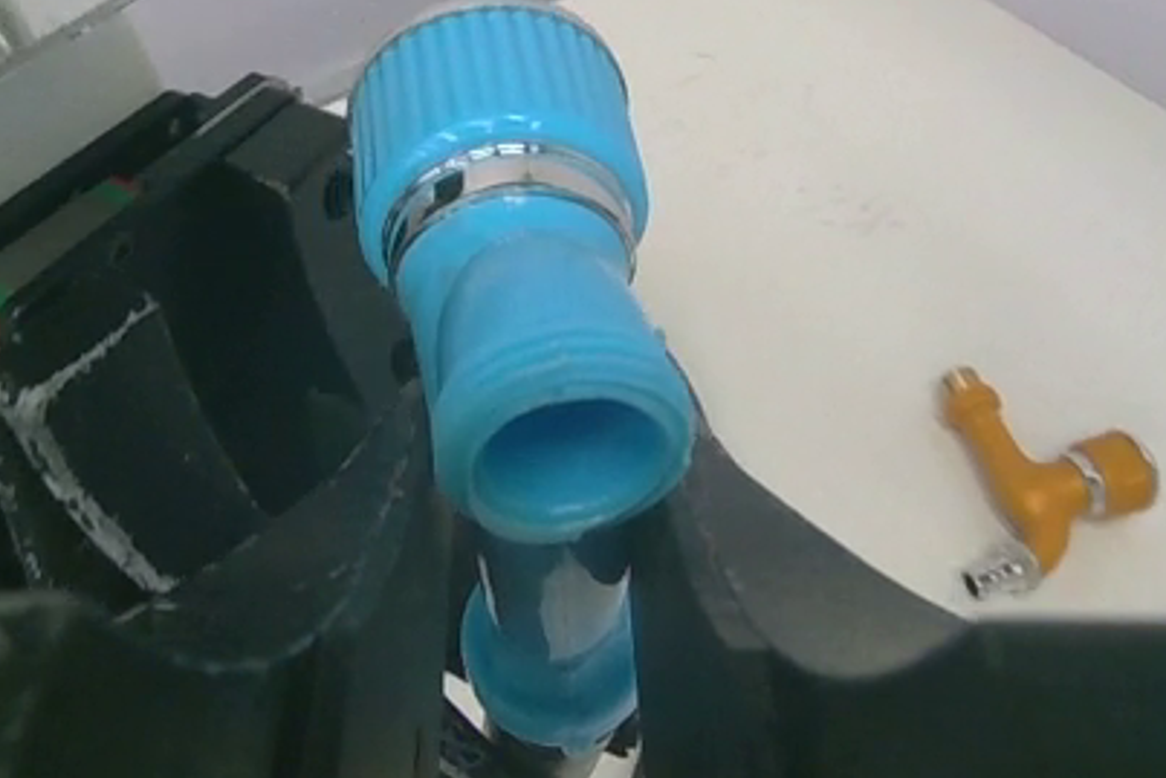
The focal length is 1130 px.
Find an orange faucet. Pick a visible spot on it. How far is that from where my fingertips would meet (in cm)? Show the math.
Where the fingertips would meet: pixel (542, 402), depth: about 14.9 cm
Orange faucet: pixel (1106, 478), depth: about 51.5 cm
Ahead = object depth - fingertip depth = 51.5 - 14.9 = 36.6 cm
Right of the fingertips: about 25.5 cm
Down from the fingertips: about 7.9 cm
Distance = sqrt(ahead^2 + right^2 + down^2) = sqrt(36.6^2 + 25.5^2 + 7.9^2) = 45.3 cm
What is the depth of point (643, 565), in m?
0.110
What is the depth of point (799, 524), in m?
0.095
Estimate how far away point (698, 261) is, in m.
0.635
